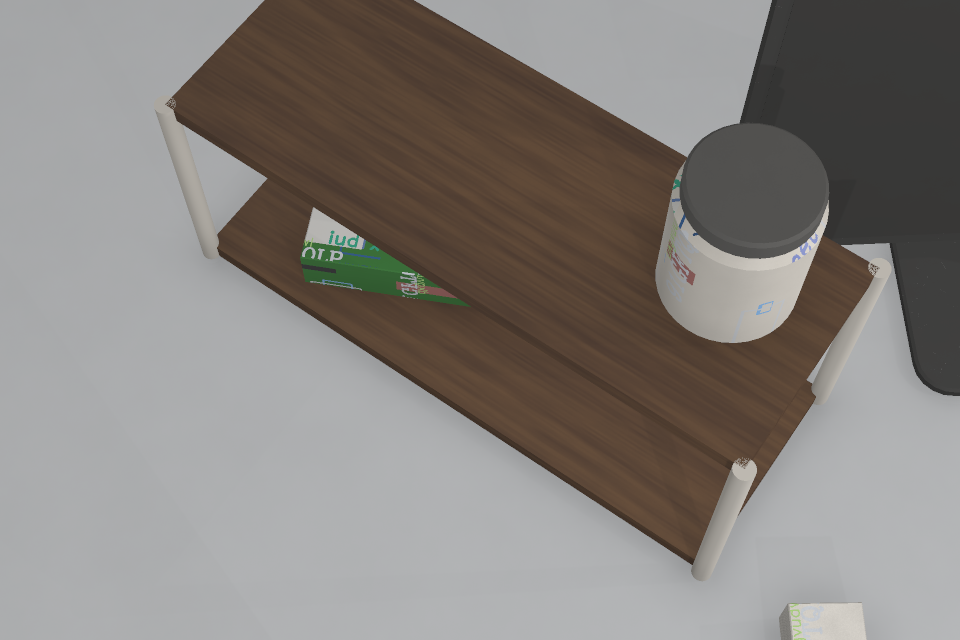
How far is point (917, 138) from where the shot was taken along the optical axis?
93.2 cm

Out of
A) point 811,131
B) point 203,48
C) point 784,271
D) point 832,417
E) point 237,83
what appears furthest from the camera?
point 203,48

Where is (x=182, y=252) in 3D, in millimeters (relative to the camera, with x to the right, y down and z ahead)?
(-220, -50, 1142)

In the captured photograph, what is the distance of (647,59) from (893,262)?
0.252 metres

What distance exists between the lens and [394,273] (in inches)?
42.53

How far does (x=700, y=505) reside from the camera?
1040 millimetres

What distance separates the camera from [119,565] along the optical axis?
3.397ft

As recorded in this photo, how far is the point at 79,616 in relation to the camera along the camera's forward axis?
3.346 ft

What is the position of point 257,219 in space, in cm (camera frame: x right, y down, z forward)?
(-16.4, -7.4, 114.0)

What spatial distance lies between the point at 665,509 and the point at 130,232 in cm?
44.4

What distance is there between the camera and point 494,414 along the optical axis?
107.0cm

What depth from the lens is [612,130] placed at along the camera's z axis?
0.963 metres

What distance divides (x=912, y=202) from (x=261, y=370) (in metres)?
0.461

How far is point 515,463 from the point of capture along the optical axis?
1.067 m

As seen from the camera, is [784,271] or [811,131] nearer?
[784,271]

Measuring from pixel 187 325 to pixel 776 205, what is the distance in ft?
1.585

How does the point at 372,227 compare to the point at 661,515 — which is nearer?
the point at 372,227
